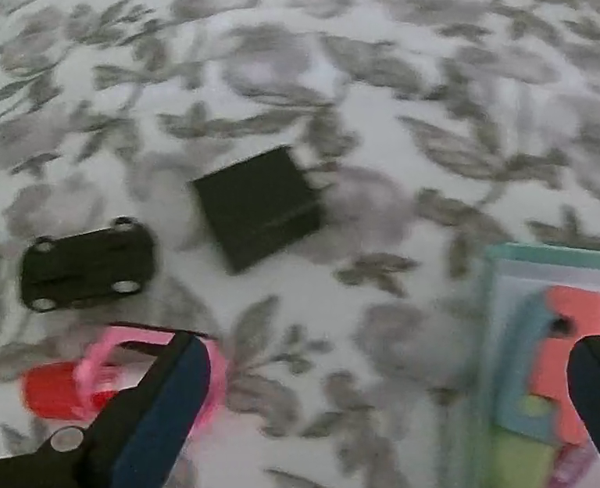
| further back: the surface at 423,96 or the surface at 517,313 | the surface at 423,96 |
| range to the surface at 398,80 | 263 mm |
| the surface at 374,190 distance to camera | 239 mm |
